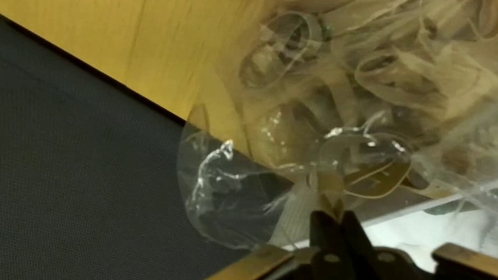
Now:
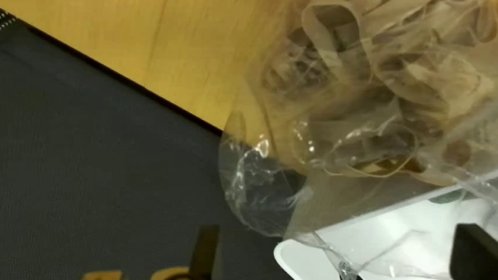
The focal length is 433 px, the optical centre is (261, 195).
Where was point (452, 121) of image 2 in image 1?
[449, 123]
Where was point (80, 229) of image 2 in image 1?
[50, 234]
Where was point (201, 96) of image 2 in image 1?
[185, 96]
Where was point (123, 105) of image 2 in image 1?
[104, 104]
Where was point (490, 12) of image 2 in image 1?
[494, 2]
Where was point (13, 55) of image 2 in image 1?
out of view
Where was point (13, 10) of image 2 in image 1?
out of view
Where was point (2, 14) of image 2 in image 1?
out of view
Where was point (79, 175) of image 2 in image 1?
[52, 177]
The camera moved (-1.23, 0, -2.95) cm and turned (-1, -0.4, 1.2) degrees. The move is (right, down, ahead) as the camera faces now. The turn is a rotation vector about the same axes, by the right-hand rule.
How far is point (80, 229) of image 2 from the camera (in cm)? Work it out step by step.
In image 1: (50, 234)
Lens distortion: small
With the camera's turn undone = (50, 234) rotated by (1, 0.4, -1.2) degrees = (55, 231)
Parallax in x = 55 - 80 = -25 px
Pixels from centre = 55 - 261 = -206 px
Depth = (focal length · move right - pixels from centre · move ahead) / parallax = (433 · (-1.23) - (-206) · (-2.95)) / (-25) = (-532.59 - 607.7) / (-25) = -1140.29 / (-25) = 45.6 cm
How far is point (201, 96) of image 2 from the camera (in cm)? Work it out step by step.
In image 1: (185, 96)
Lens distortion: small
With the camera's turn undone = (185, 96) rotated by (1, 0.4, -1.2) degrees = (186, 90)
Parallax in x = 186 - 201 = -15 px
Pixels from centre = 186 - 261 = -75 px
Depth = (focal length · move right - pixels from centre · move ahead) / parallax = (433 · (-1.23) - (-75) · (-2.95)) / (-15) = (-532.59 - 221.25) / (-15) = -753.84 / (-15) = 50.3 cm
